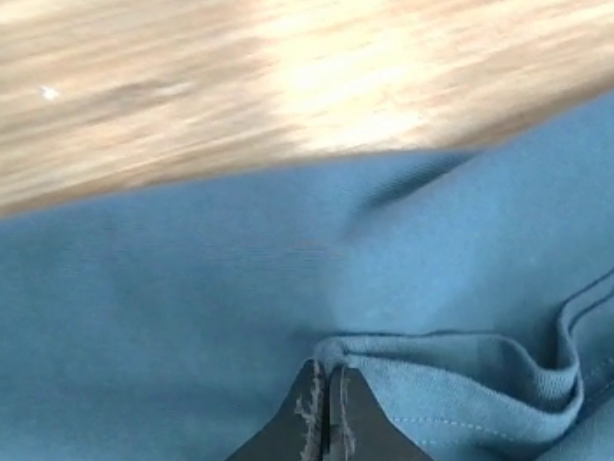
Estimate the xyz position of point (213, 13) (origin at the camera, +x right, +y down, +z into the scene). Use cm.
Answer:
(-1.9, -4.5, 14.9)

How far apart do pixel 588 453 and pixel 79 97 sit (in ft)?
0.44

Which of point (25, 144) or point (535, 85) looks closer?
point (25, 144)

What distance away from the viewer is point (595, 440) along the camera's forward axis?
0.15m

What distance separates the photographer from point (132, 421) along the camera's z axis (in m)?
0.15

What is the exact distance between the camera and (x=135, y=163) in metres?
0.15

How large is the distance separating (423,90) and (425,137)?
0.035ft

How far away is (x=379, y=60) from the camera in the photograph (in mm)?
158

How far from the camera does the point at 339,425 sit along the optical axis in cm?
10.4

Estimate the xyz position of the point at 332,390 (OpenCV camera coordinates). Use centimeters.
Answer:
(0.5, 3.0, 12.6)

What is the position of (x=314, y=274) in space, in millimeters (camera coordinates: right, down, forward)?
(2, 10, 152)

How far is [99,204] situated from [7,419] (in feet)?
0.16

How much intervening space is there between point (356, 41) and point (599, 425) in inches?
4.08

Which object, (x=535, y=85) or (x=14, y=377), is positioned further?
(x=535, y=85)

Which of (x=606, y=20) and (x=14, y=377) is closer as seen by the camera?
(x=14, y=377)

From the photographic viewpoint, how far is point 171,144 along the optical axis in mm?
150

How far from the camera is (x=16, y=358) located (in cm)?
14.3

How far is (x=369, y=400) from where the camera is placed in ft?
0.39

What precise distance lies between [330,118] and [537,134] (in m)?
0.05

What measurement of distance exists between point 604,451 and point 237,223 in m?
0.10

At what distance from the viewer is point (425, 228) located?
155 mm
